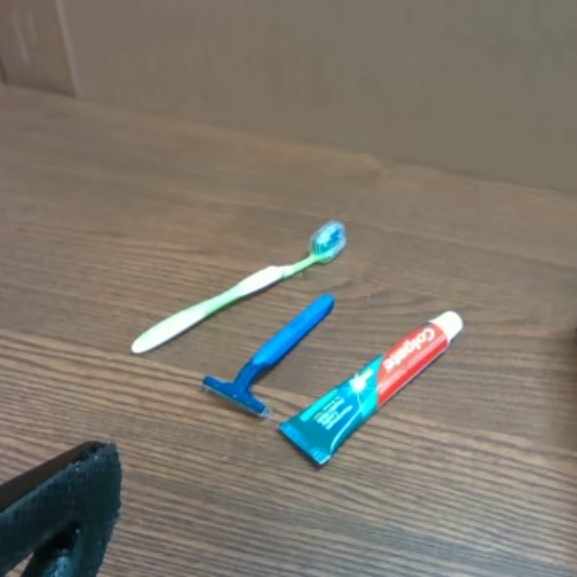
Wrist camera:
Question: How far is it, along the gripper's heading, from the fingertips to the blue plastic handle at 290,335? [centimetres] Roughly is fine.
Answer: ~21cm

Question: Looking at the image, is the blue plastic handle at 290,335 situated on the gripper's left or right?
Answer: left

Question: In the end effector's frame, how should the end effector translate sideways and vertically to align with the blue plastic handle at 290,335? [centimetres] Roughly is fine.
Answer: 5cm to the left, 10cm down

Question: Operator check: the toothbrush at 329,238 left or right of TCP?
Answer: left

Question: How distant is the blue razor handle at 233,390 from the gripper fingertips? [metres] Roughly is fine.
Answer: ~0.21m

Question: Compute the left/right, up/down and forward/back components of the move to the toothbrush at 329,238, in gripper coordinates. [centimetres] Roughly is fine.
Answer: 3cm to the left, 7cm down, 32cm forward

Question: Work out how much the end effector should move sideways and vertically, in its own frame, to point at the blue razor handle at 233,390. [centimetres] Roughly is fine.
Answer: 7cm to the left, 11cm down

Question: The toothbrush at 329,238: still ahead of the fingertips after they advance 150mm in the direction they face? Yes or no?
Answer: yes

